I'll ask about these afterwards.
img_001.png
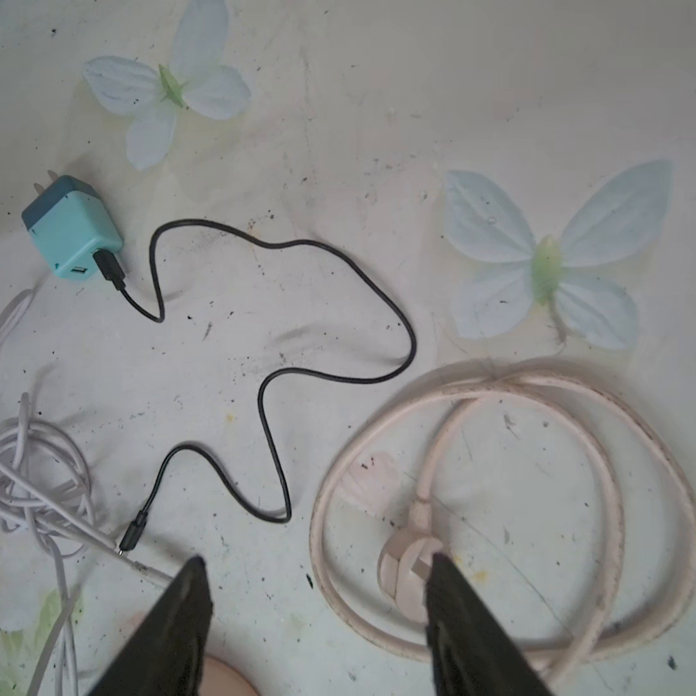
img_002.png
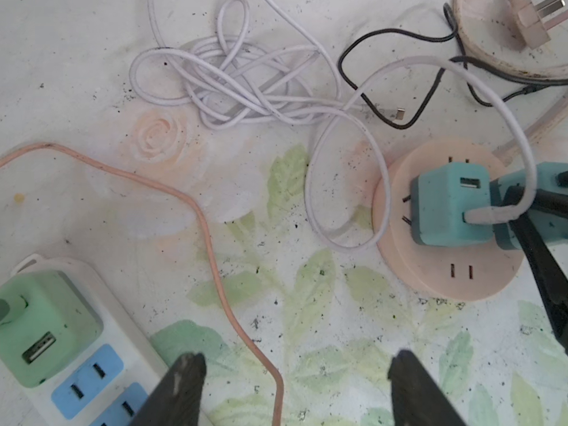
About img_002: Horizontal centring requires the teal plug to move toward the left.
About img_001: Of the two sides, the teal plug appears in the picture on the left.
